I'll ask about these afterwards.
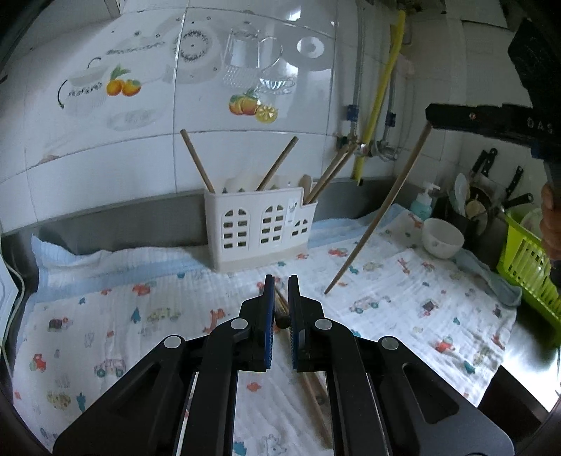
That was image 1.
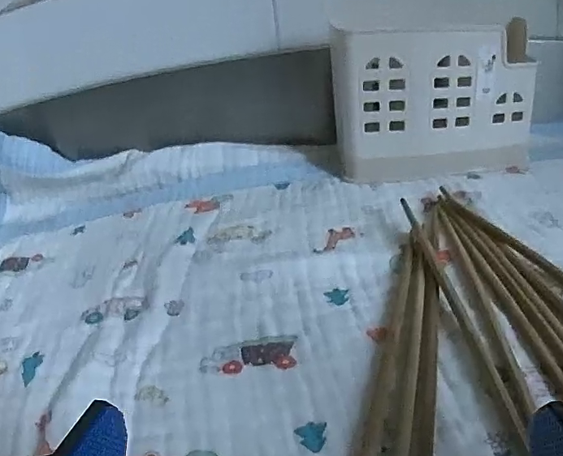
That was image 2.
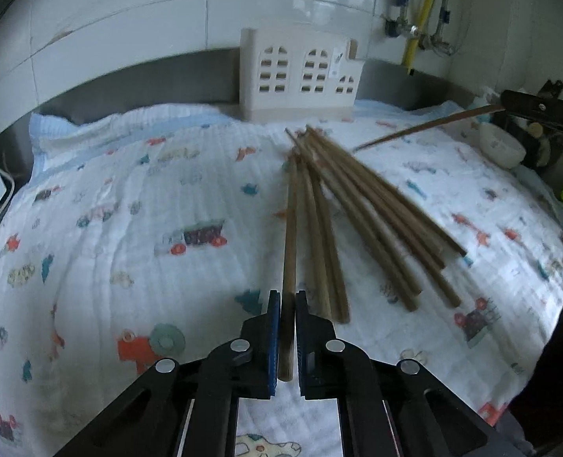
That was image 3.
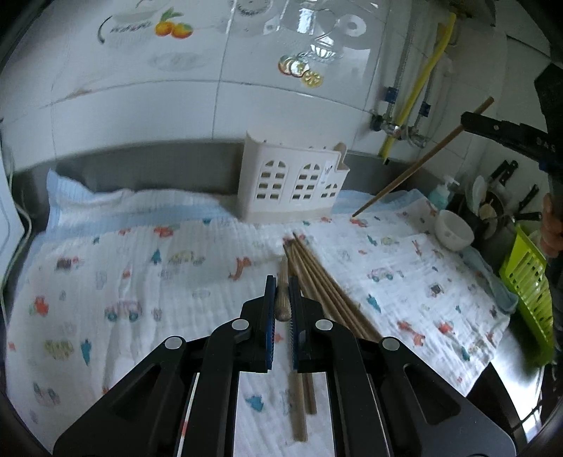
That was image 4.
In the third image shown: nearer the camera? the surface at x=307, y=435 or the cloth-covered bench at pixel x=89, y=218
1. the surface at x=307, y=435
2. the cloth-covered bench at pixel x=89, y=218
1
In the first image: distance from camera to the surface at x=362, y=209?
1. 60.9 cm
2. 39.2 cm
1
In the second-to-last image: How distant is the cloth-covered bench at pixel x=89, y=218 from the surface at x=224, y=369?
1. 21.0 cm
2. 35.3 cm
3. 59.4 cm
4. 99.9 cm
1
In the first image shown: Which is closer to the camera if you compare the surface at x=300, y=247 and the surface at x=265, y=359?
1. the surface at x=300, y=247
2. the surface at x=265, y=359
2
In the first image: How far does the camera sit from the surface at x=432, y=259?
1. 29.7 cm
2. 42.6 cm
2
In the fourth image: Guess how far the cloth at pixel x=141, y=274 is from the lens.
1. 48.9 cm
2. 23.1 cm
2
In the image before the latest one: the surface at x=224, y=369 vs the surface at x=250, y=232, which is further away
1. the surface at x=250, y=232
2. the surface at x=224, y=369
1
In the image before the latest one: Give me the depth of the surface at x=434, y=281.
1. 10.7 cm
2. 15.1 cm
2
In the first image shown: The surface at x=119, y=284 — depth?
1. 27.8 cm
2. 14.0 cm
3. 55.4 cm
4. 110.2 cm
1
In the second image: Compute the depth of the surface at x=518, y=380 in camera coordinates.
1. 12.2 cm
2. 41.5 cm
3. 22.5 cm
3
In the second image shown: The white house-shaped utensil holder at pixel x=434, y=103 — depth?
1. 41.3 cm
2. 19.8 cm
1
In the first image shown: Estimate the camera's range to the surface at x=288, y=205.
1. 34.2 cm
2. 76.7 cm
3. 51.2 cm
1
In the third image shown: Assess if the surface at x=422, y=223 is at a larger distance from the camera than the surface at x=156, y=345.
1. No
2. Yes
2
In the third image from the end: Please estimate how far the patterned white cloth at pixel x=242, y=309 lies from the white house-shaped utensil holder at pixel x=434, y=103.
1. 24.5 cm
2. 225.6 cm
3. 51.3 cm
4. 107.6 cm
1
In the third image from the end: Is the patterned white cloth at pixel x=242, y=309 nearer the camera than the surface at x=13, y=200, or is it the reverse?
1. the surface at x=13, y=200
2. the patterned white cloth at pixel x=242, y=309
2
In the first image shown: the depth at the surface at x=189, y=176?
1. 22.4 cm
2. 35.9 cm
2
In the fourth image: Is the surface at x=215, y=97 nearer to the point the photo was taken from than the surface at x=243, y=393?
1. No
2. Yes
1
